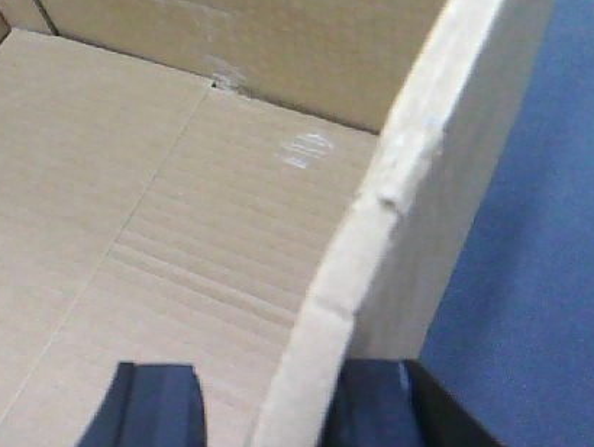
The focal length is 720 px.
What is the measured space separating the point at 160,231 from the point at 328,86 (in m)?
0.104

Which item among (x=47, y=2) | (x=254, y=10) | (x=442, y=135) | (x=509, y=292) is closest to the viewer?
(x=442, y=135)

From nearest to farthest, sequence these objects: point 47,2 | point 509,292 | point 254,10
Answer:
point 254,10
point 47,2
point 509,292

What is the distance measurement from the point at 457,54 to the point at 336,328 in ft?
0.140

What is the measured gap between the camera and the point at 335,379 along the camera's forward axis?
93 millimetres

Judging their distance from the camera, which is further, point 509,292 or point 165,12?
point 509,292

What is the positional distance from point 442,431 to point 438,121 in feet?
0.133

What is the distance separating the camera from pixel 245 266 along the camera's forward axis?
1.031 ft

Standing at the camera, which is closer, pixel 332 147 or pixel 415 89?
pixel 415 89

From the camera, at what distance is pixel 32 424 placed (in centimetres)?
30.2

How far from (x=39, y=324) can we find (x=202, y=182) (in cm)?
10.2

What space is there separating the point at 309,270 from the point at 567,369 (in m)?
0.221

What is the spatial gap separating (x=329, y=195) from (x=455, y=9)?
0.226 metres

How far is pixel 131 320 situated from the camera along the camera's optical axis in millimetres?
317

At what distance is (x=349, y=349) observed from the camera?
0.316 ft

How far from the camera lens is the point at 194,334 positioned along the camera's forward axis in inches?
11.86

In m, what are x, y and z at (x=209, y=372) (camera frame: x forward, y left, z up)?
(0.282, 0.035, -0.059)

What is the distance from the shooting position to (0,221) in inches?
13.76

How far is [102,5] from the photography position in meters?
0.360

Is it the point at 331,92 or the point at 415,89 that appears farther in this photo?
the point at 331,92

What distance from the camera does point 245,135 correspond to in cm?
35.9

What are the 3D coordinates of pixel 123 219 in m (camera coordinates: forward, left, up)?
(0.342, 0.084, 0.002)

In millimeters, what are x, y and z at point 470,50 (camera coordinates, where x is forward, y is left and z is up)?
(103, -24, 25)
